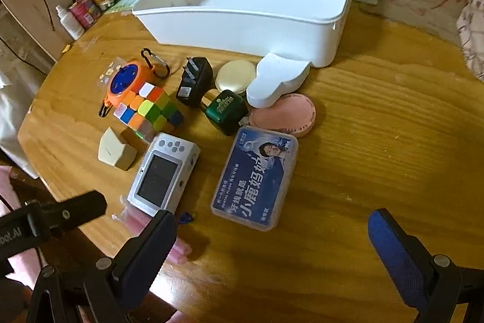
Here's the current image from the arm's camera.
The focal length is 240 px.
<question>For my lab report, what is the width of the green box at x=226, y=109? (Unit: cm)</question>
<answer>Around 4.2 cm across.</answer>
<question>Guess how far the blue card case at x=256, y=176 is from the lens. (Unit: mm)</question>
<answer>240 mm or so.</answer>
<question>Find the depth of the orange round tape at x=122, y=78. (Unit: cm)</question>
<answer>About 29.9 cm from the camera.</answer>
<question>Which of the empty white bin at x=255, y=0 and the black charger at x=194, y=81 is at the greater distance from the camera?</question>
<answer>The empty white bin sits farther back.</answer>
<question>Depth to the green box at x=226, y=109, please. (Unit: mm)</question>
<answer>About 266 mm from the camera.</answer>
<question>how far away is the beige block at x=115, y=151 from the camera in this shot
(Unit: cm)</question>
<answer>26.4 cm.</answer>
